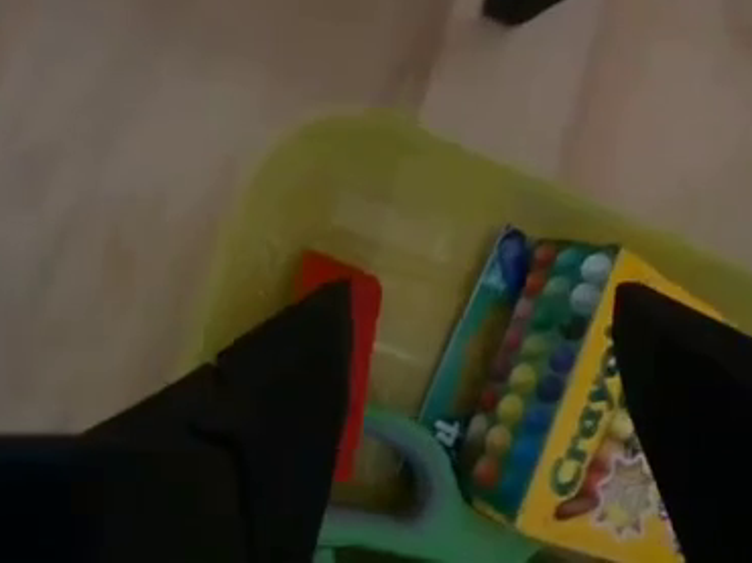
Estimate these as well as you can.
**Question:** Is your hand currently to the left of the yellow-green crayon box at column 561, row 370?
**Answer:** Yes.

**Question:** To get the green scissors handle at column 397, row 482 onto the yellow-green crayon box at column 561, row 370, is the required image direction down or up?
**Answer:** Up.

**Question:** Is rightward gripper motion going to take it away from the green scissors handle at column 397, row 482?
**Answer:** Yes.

